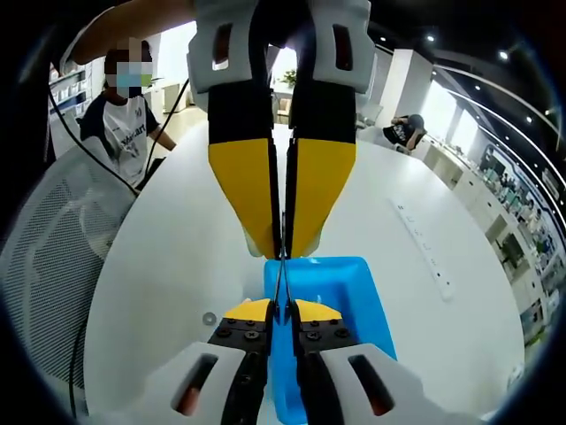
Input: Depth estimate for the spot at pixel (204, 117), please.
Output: 296.6 centimeters
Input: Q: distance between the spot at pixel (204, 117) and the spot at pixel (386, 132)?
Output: 310.2 centimeters
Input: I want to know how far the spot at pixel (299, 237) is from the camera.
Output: 7.1 centimeters
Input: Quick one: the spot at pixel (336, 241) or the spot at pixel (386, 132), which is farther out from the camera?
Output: the spot at pixel (386, 132)
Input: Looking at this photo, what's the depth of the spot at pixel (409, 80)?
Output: 247.0 centimeters
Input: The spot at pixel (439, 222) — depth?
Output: 41.3 centimeters
